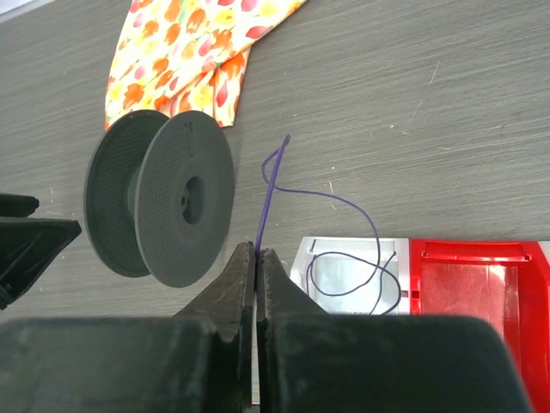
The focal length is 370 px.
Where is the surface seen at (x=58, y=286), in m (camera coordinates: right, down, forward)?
(-0.358, 0.132, 0.597)

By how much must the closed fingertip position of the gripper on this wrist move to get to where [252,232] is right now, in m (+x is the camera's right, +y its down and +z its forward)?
(-0.024, 0.016, 0.355)

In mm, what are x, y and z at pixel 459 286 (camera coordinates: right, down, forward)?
(205, 88, 415)

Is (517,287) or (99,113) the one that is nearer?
(517,287)

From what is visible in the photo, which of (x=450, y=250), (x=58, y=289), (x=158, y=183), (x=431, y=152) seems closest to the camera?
(x=158, y=183)

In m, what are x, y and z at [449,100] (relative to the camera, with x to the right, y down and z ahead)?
(0.208, -0.127, 0.449)

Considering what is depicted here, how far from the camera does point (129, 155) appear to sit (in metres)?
0.401

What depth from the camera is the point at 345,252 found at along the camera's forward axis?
0.418m

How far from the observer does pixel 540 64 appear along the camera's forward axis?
424 mm

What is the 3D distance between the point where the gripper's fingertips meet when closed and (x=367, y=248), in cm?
28.8

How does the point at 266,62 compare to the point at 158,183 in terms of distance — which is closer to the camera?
the point at 158,183

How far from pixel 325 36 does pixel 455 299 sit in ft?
1.219

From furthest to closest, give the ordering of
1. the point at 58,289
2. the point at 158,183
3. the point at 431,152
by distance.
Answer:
1. the point at 58,289
2. the point at 431,152
3. the point at 158,183

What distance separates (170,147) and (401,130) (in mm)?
278

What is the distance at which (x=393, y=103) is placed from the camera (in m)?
0.468

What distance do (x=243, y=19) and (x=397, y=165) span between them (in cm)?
28.6

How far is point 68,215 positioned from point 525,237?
0.650m

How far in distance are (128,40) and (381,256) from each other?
20.14 inches

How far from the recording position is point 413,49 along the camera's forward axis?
0.469 meters

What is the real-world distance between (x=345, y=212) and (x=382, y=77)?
0.177m

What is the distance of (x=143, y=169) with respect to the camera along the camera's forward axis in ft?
1.103

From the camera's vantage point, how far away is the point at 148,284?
0.544 m

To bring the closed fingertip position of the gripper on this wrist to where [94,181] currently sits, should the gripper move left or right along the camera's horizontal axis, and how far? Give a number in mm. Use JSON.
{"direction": "left", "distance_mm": 170}

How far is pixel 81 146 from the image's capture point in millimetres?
619

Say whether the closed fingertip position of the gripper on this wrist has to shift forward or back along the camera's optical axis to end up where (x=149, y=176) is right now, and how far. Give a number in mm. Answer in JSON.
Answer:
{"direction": "forward", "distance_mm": 195}

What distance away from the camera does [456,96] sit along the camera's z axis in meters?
0.446

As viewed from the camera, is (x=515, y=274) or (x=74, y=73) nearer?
(x=515, y=274)
